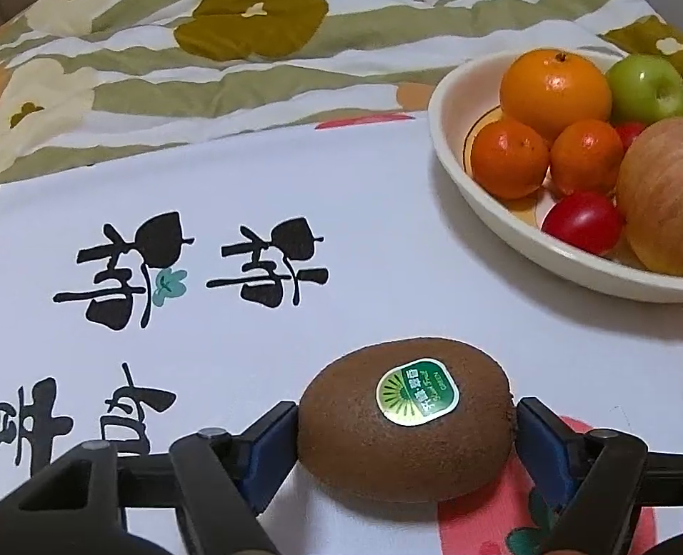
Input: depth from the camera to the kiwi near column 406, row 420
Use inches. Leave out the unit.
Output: 5.2
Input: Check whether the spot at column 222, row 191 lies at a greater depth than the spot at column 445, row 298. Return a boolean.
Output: true
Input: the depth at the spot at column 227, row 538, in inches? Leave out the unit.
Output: 2.7
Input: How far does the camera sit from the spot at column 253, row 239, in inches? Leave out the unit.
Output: 9.7
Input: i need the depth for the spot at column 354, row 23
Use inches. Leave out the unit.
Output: 28.8
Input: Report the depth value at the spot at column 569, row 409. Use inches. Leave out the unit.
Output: 7.1
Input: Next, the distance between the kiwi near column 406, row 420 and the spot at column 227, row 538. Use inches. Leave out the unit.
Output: 2.7
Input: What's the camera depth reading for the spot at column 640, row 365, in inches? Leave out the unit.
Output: 7.4
